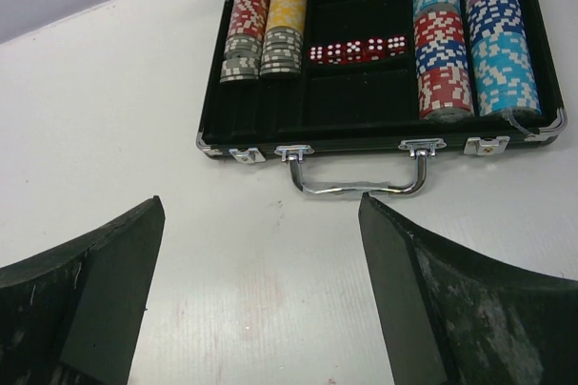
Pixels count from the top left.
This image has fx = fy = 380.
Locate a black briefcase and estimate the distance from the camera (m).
<349, 135>, 0.31 m
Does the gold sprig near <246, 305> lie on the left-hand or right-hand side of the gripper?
Gold sprig not found.
